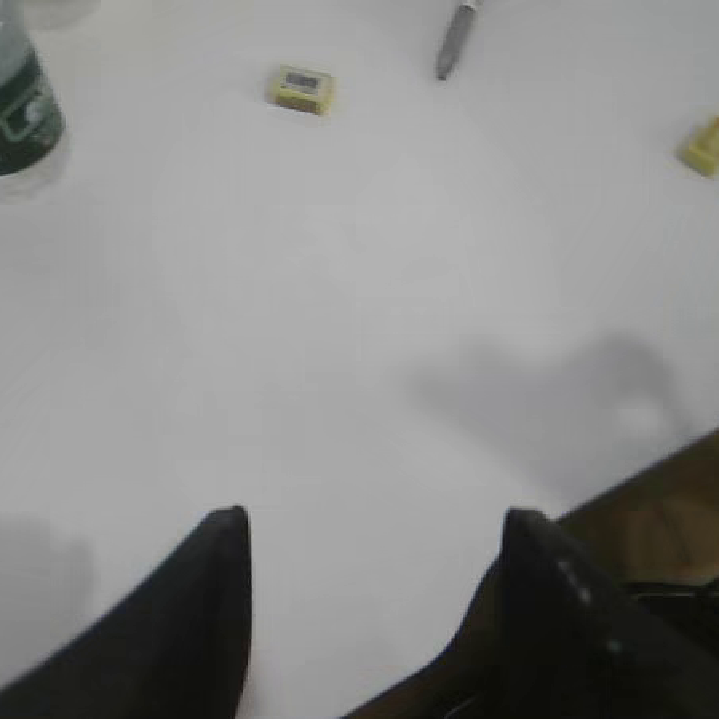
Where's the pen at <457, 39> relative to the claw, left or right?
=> Right
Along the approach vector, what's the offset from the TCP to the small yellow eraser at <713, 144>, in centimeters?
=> About 34.6cm
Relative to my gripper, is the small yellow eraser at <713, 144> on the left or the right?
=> Right
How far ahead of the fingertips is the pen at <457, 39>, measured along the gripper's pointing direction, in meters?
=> About 0.402m
